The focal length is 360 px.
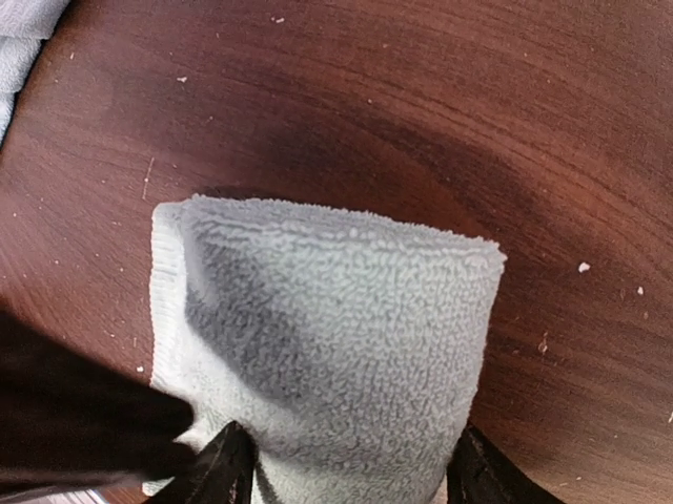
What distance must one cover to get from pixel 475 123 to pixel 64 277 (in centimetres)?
21.9

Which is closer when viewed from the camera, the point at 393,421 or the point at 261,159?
the point at 393,421

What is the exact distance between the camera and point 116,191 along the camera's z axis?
0.467ft

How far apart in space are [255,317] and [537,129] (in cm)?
9.1

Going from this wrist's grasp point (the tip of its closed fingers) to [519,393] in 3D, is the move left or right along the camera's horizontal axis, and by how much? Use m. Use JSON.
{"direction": "right", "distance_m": 0.053}

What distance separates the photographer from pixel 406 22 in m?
0.097

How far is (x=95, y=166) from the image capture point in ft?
0.486

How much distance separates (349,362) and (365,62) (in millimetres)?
89

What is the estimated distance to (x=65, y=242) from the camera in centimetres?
16.2

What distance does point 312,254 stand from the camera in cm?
7.3

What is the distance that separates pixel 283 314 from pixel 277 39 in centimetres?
9.7

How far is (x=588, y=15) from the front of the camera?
78 millimetres

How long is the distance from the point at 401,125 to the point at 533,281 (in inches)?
2.35

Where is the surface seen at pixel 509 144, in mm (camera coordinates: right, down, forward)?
(48, -30, 91)

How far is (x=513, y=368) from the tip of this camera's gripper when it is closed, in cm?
5.3

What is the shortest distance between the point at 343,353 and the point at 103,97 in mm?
176

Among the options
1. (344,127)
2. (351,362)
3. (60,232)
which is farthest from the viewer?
(60,232)

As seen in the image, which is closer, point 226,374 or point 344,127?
point 226,374

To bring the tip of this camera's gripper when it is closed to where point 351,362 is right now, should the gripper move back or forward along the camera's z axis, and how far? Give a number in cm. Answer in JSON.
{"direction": "back", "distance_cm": 1.8}

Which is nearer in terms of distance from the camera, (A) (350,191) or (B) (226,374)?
(B) (226,374)

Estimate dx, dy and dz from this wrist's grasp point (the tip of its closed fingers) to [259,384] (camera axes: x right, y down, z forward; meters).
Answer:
(-0.022, -0.021, -0.010)

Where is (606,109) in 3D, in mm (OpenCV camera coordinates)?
(78, -42, 80)

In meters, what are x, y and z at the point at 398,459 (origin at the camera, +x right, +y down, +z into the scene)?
(0.014, 0.052, 0.078)

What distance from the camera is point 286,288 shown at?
0.075 metres

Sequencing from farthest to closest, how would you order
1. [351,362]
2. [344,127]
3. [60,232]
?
[60,232] → [344,127] → [351,362]

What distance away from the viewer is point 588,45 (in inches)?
3.12

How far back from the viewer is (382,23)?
100 mm
